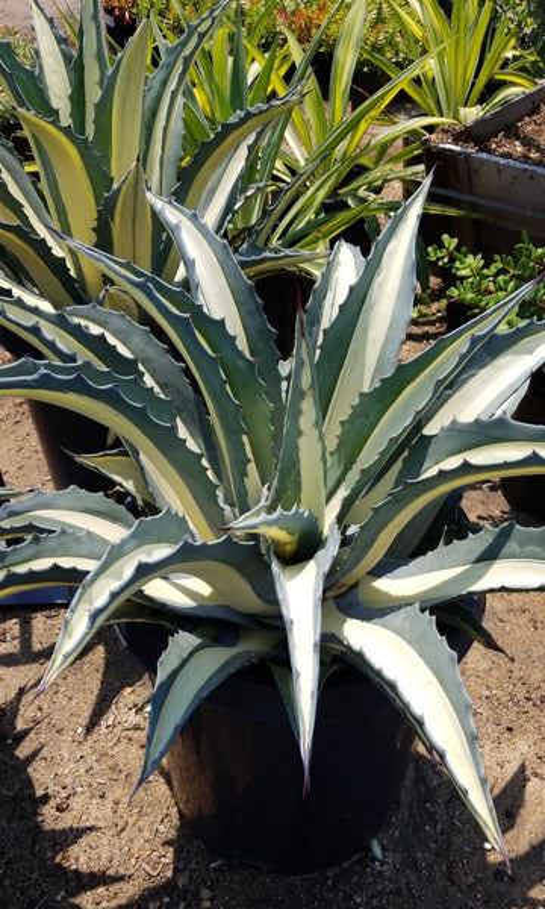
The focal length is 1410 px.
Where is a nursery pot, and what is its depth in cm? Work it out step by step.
Position in the image: (268, 767)
Opposite edges: (174, 743), (398, 794)
Apparent span = sqrt((398 - 174)**2 + (794 - 743)**2) = 230 px
Physical span ~ 27.0 cm
Depth = focal length * physical span / apparent span = 1410 * 27.0 / 230 = 165.5 cm
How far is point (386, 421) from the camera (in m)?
1.461
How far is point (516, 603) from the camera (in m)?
2.146
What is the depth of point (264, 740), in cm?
157.9
